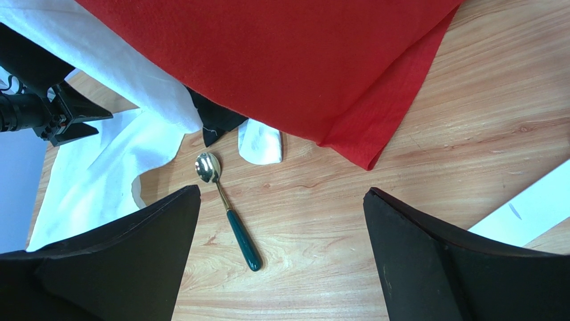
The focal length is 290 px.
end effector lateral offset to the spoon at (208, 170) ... 4 in left.
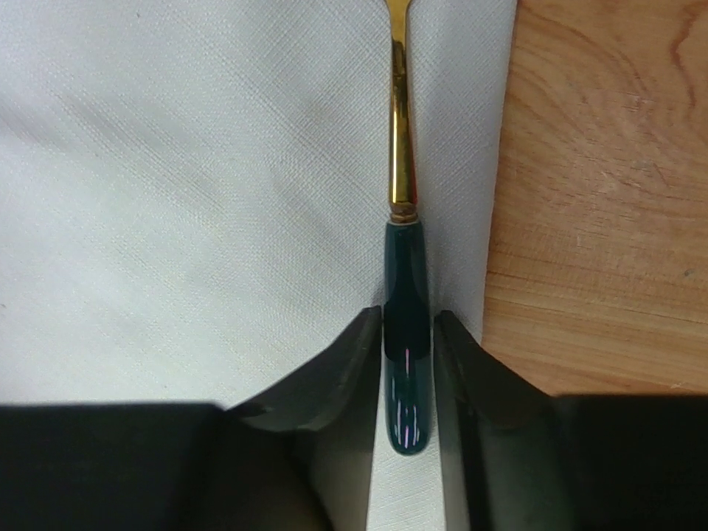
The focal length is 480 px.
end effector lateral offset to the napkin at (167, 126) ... 3 in left.
